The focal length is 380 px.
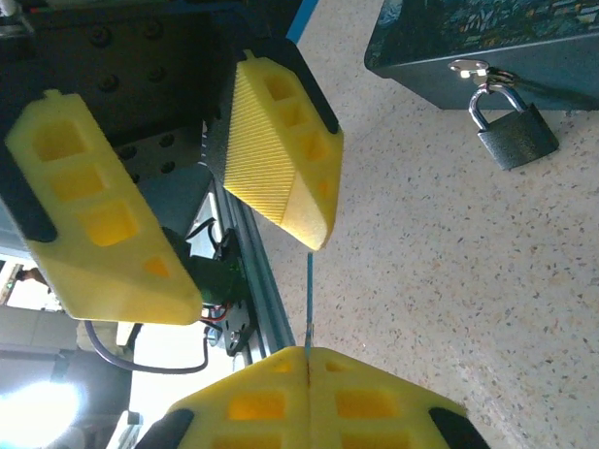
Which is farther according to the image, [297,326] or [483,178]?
[297,326]

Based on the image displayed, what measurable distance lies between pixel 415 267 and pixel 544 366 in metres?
0.10

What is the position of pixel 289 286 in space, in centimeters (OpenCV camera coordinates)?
(-1.1, 6.8, 41.4)

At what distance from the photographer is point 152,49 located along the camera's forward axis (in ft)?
0.40

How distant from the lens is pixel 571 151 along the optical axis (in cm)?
19.9

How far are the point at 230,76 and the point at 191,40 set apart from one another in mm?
18

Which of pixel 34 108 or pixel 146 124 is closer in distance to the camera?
pixel 34 108

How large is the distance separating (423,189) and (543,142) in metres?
0.09

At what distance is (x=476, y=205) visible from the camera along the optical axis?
0.24 meters

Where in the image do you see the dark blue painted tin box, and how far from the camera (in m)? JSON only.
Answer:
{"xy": [497, 39], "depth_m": 0.168}

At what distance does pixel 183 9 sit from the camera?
0.401ft

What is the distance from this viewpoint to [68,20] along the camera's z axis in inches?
4.05

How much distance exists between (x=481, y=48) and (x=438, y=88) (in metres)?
0.07

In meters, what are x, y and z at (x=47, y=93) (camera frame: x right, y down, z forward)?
(-0.063, -0.033, 0.095)

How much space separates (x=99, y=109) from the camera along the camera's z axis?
12.5cm

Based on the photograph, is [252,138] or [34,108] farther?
[252,138]

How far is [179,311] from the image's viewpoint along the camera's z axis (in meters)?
0.09

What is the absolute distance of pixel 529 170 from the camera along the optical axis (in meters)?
0.22
